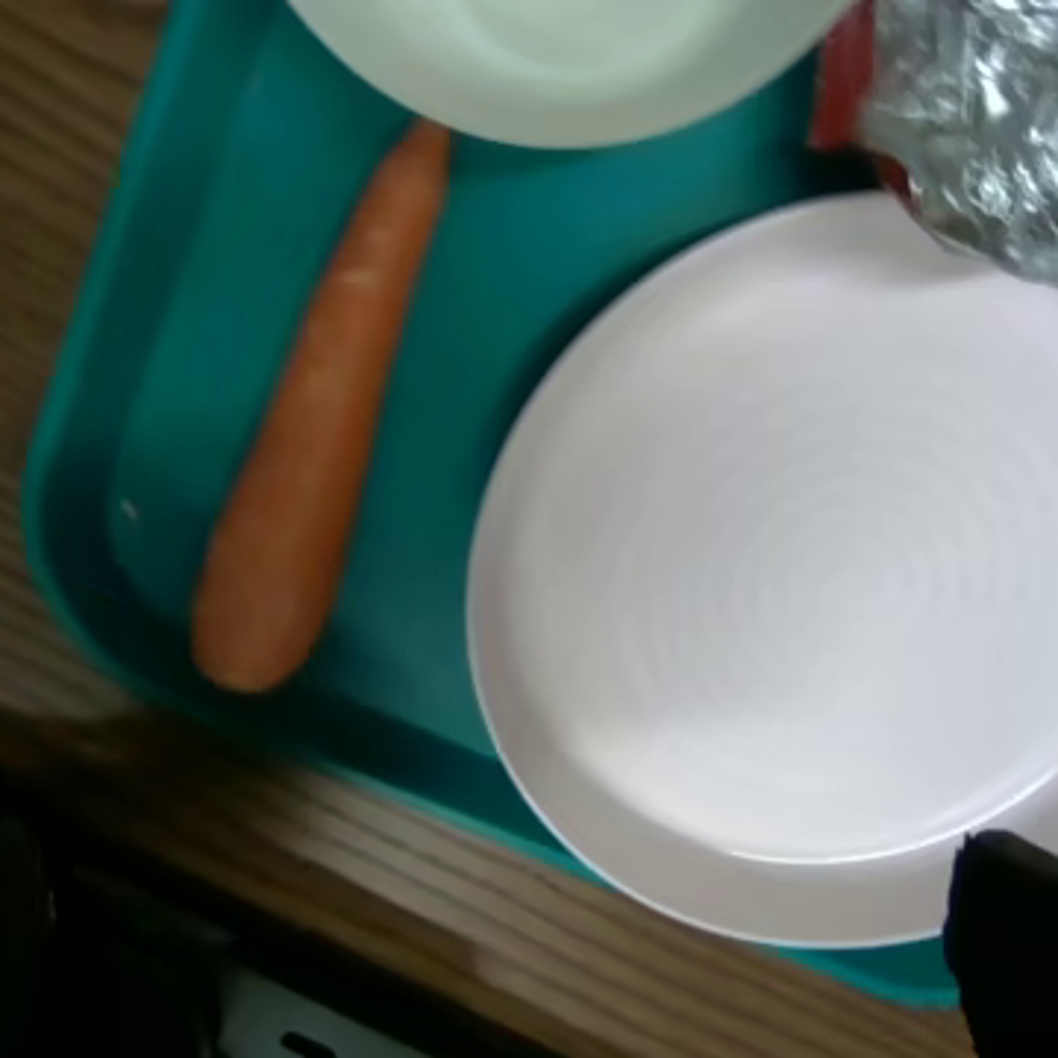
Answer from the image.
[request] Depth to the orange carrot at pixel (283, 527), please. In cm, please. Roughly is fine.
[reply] I'd estimate 21 centimeters.
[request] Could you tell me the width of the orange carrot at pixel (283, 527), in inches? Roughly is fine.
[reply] About 1 inch across.
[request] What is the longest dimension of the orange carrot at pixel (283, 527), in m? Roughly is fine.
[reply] Best guess, 0.13 meters.
